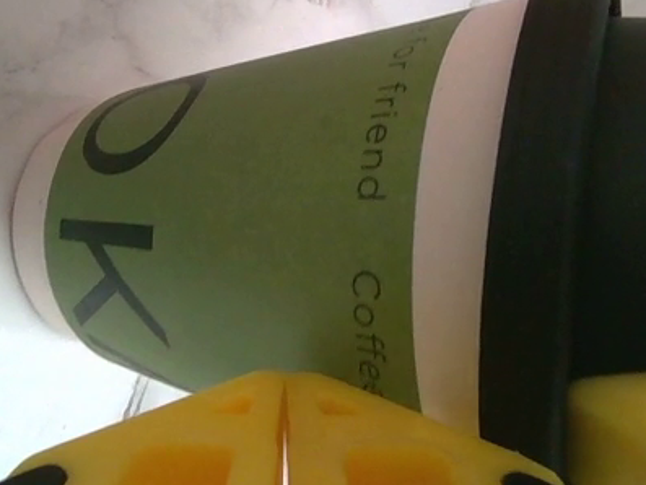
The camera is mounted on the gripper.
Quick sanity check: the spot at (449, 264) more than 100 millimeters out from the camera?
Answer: No
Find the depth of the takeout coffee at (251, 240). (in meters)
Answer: 0.091 meters, roughly.
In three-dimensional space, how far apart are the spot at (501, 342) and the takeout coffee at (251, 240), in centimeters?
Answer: About 3.7 centimeters apart.
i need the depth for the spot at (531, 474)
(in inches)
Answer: It's about 2.6 inches away.
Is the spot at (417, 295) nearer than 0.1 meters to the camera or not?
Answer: Yes
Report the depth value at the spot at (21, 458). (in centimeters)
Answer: About 14.1 centimeters.
